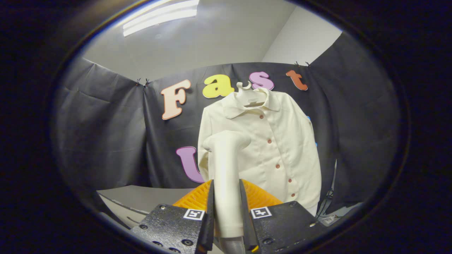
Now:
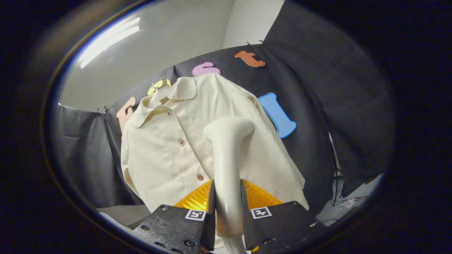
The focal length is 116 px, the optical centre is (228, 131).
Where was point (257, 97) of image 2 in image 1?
hidden
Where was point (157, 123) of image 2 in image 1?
[250, 121]
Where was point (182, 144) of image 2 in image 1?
[269, 141]
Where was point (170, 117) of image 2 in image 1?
[262, 119]
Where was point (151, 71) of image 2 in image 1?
[194, 58]
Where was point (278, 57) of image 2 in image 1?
[318, 85]
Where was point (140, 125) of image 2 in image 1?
[231, 117]
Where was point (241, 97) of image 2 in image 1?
[304, 119]
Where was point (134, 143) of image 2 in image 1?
[221, 130]
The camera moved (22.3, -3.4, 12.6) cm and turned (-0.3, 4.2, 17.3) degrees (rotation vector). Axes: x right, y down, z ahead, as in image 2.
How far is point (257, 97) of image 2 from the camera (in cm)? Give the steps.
Match in image 1: hidden, so can't triangulate
Estimated depth: about 68.3 cm
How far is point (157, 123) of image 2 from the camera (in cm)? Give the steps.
Match in image 1: (250, 121)
Lens distortion: too large to triangulate
Estimated depth: about 27.0 cm
